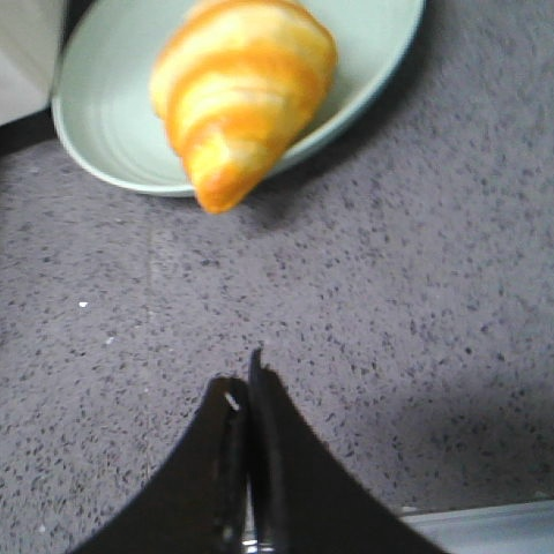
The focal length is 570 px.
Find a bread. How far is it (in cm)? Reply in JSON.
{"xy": [241, 92], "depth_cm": 21.5}
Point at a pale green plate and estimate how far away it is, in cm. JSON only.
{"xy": [105, 110], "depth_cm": 31.8}
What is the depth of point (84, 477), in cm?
23.4
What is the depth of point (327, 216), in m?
0.244
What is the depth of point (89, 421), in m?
0.244
